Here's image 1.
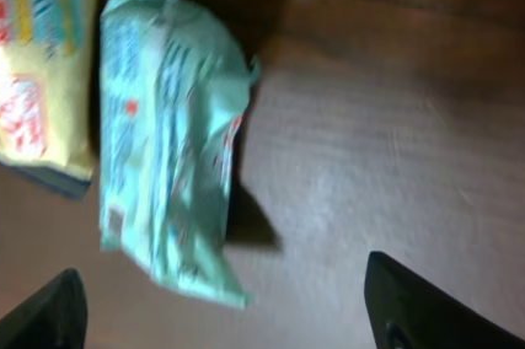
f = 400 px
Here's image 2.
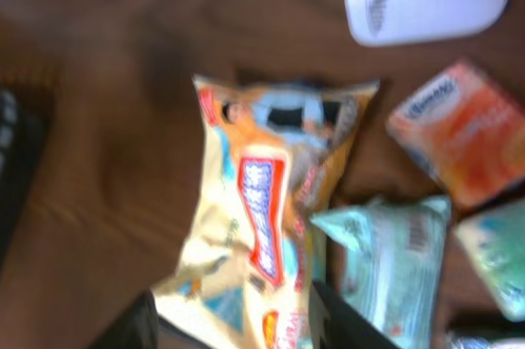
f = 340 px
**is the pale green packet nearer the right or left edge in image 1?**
left

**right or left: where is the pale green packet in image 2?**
right

